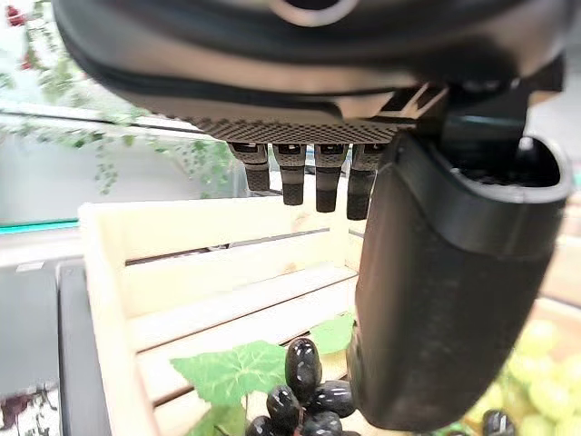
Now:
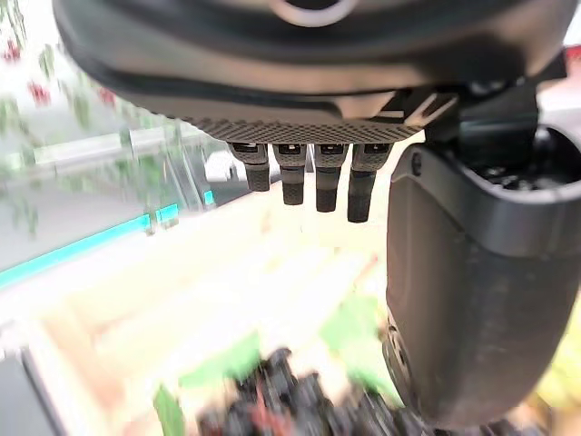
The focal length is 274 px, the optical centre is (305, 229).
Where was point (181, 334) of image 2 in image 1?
[186, 301]
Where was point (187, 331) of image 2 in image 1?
[192, 301]
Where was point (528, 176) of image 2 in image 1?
on the gripper
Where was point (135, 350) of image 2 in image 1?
[144, 297]
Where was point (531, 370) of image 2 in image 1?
on the gripper
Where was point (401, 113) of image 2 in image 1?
on the gripper
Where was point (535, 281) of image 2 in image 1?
on the gripper
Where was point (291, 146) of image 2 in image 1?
on the gripper
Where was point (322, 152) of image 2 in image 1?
on the gripper
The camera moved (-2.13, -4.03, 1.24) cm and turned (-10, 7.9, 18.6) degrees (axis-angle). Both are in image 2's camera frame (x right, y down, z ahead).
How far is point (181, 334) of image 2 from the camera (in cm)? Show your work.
In image 1: (186, 301)
Lens distortion: small
With the camera's turn undone = (186, 301) rotated by (10, -7.9, -18.6) degrees = (168, 296)
Parallax in y = 296 - 334 = -38 px
Pixels from centre = 296 - 229 = 67 px
Depth = (focal length * move down - pixels from centre * move ahead) / parallax = (274 * (-4.03) - 67 * 1.24) / (-38) = (-1104.22 - 83.08) / (-38) = -1187.3 / (-38) = 31.2 cm
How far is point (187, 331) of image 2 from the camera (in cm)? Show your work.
In image 1: (192, 301)
Lens distortion: small
With the camera's turn undone = (192, 301) rotated by (10, -7.9, -18.6) degrees = (174, 294)
Parallax in y = 294 - 331 = -37 px
Pixels from centre = 294 - 229 = 65 px
Depth = (focal length * move down - pixels from centre * move ahead) / parallax = (274 * (-4.03) - 65 * 1.24) / (-37) = (-1104.22 - 80.6) / (-37) = -1184.82 / (-37) = 32.0 cm
